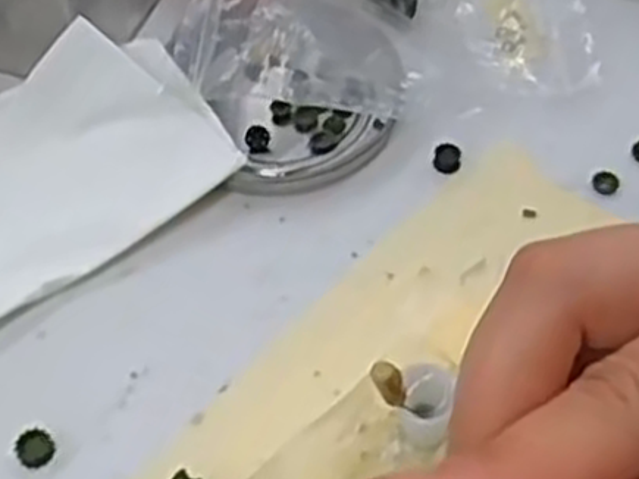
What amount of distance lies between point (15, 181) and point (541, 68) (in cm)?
16.7

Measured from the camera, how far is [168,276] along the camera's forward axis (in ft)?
1.02

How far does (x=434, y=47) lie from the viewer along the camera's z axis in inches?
13.98

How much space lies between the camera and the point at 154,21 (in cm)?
38.4

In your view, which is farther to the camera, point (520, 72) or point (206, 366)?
point (520, 72)

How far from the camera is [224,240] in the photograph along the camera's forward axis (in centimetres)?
31.8

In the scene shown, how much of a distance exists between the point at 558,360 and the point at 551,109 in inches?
7.04

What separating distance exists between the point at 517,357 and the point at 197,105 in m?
0.18

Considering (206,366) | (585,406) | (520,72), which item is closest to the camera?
(585,406)

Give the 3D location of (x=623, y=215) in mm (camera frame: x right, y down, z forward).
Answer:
(94, -7, 318)

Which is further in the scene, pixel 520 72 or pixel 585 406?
pixel 520 72

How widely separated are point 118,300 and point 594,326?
167 millimetres

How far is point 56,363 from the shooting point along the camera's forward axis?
298mm

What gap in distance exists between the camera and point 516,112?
13.35 inches

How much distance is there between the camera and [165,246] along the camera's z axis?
0.32 meters

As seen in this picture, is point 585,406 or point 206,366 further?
point 206,366

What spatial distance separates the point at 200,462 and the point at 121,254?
67 millimetres

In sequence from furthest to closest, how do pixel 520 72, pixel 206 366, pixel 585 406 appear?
pixel 520 72, pixel 206 366, pixel 585 406

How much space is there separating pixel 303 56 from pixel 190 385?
0.364 feet

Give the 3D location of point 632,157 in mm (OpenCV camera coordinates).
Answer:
(100, -26, 328)

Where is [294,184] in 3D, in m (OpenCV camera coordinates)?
(-0.007, -0.017, 0.329)

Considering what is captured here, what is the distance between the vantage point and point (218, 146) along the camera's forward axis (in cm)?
32.0

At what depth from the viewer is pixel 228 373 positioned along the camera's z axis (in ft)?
0.96
